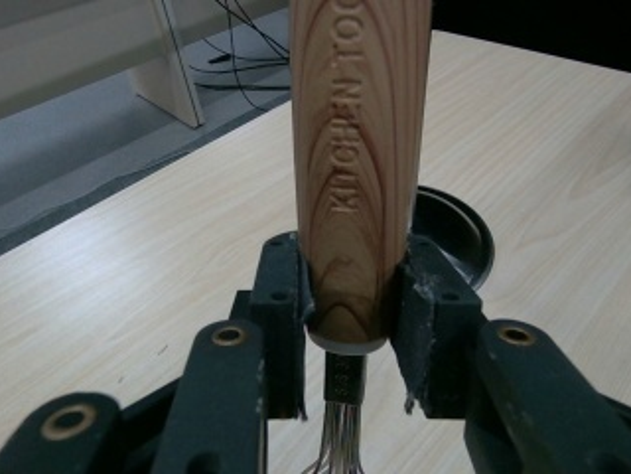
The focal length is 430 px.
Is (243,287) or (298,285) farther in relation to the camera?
(243,287)

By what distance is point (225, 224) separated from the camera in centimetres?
39.6

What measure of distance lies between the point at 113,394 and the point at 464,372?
27.4cm

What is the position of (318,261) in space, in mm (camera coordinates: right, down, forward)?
(1, 5, 92)

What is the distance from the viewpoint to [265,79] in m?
1.947

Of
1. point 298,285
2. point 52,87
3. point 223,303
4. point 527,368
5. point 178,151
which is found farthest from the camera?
point 178,151

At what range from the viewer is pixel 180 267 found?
0.361 m

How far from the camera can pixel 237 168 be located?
0.457 metres

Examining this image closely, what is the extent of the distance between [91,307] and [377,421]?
23.7cm

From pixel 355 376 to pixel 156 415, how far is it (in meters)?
0.052

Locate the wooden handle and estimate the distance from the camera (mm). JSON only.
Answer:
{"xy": [361, 166], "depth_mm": 84}

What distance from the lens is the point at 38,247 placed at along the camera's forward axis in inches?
15.47

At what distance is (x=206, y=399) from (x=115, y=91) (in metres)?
2.287

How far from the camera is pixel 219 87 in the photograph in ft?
6.342

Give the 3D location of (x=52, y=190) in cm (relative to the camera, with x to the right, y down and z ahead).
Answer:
(-92.5, -16.3, 148.6)

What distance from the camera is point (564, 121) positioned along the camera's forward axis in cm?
47.2

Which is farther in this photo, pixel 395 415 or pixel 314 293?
pixel 395 415

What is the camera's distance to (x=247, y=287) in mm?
341
